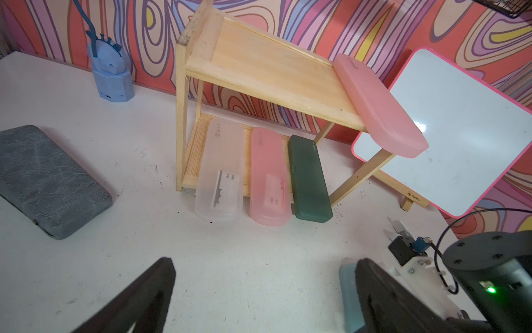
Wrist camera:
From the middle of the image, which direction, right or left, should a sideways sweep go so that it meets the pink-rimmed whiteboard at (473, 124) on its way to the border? right
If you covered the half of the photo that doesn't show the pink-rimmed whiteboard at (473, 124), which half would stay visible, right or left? right
